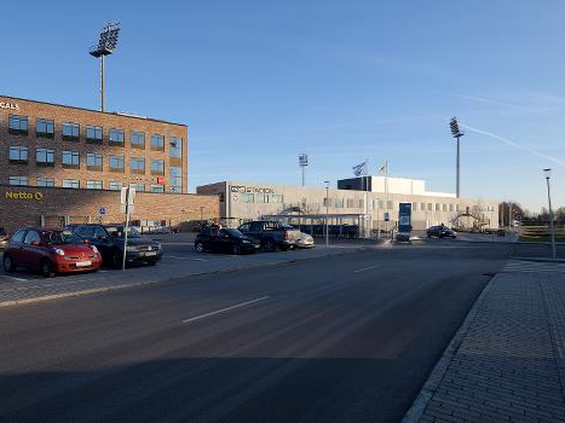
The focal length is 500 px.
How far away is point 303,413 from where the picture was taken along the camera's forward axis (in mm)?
4825

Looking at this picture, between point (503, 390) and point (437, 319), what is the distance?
4.08 m

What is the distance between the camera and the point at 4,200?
157 feet

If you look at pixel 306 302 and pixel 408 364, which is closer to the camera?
pixel 408 364

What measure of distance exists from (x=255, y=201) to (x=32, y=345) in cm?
6811

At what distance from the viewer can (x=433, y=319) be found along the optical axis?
947 cm

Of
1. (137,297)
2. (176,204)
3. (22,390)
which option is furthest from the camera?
(176,204)

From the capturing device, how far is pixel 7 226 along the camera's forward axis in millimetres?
47864

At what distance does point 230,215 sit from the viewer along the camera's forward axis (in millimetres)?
70674

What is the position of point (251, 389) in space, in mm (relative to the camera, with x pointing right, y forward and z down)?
(-345, 5459, 1953)

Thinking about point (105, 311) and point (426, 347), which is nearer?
point (426, 347)

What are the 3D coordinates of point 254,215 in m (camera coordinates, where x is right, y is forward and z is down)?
(-4.20, 75.05, 0.65)

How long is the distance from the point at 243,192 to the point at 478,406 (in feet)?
227

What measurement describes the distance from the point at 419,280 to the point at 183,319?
8512mm

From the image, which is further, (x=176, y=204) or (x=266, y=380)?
(x=176, y=204)

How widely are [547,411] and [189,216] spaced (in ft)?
201

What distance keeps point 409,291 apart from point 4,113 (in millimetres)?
56699

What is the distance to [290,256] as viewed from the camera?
998 inches

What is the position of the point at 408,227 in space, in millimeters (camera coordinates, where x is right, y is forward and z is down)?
(10900, 43548, 1422)

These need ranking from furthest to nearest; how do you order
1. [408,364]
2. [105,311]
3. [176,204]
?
[176,204]
[105,311]
[408,364]

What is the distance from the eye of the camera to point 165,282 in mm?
15552

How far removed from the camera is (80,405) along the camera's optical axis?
16.2 ft

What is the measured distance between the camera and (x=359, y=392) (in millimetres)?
5468
